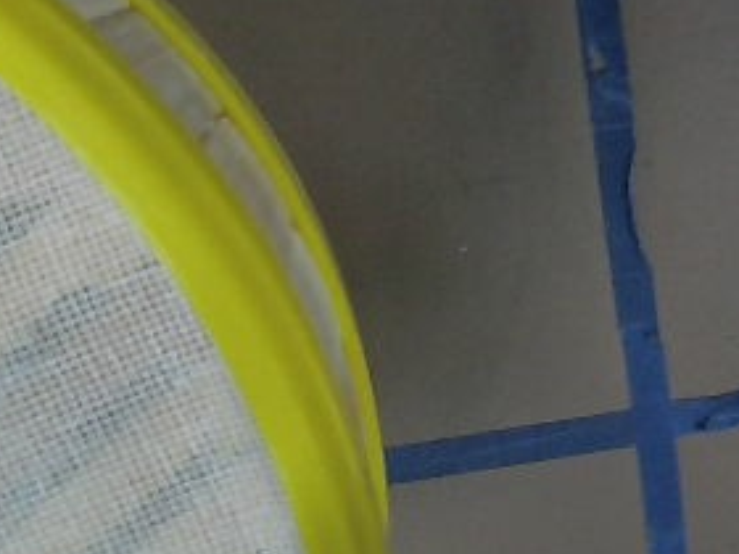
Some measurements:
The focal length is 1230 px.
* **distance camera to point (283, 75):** 11.2 in.
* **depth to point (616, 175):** 11.7 in.
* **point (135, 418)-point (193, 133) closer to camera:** Point (193, 133).
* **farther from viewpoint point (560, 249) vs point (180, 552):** Point (560, 249).
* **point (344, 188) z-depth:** 11.5 in.
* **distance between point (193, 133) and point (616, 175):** 7.2 in.
